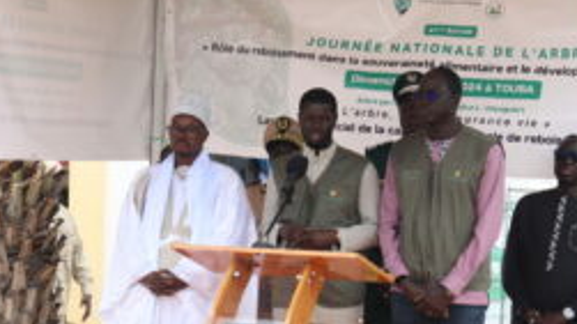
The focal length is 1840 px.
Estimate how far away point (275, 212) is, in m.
8.35
